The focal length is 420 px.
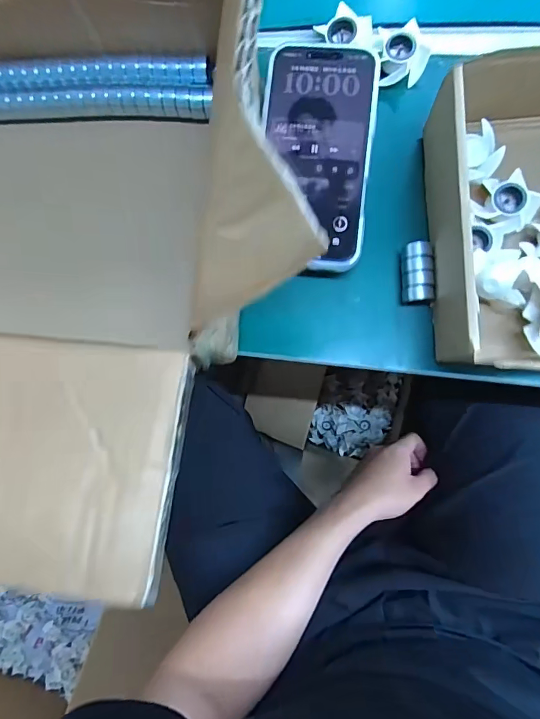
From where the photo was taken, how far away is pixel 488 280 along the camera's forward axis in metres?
0.296

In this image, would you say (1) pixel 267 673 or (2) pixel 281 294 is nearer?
(2) pixel 281 294

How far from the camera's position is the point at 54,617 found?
31.72 inches

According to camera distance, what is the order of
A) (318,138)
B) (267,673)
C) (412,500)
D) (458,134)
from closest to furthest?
(458,134)
(318,138)
(267,673)
(412,500)

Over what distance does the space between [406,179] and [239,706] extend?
47.2cm

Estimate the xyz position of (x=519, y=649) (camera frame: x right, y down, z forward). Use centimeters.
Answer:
(23.8, 27.8, 40.5)

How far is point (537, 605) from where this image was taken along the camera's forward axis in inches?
16.38

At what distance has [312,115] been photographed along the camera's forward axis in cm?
31.5

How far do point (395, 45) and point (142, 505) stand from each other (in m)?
0.369

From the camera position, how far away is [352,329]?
0.339 meters

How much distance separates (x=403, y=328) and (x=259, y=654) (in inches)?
12.80

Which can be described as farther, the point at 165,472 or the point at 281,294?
the point at 281,294

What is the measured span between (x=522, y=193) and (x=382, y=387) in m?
0.639

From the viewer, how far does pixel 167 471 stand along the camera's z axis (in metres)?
0.210

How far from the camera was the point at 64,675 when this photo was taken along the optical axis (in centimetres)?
78.2

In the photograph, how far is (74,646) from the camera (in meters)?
0.803

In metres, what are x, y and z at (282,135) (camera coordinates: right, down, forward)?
(0.010, -0.167, 0.316)

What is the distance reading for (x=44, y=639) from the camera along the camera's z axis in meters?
0.797

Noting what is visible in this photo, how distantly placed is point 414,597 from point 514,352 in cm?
28.6

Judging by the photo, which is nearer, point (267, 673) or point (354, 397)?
point (267, 673)

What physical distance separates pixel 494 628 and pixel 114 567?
1.325ft

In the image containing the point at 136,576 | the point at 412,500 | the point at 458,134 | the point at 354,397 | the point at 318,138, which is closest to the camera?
the point at 136,576

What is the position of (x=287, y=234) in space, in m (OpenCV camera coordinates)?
(0.005, -0.040, 0.134)
